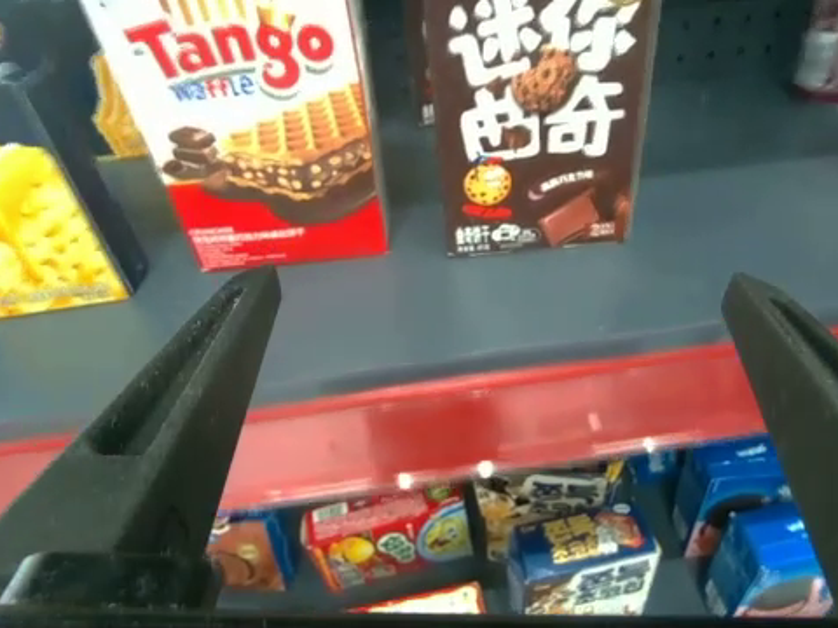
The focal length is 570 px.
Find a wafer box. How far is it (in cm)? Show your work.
Pixel: (240, 70)
Opposite edges: (144, 136), (368, 112)
Size in the image = sqrt((368 - 144)**2 + (136 - 112)**2) = 225 px
Physical size ~ 9.9 cm
Depth = focal length * physical size / size in the image = 570 * 9.9 / 225 = 25.1 cm
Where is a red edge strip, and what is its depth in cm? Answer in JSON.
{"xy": [563, 412], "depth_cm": 23.1}
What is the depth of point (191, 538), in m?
0.085
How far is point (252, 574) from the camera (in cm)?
57.5
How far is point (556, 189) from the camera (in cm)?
26.8
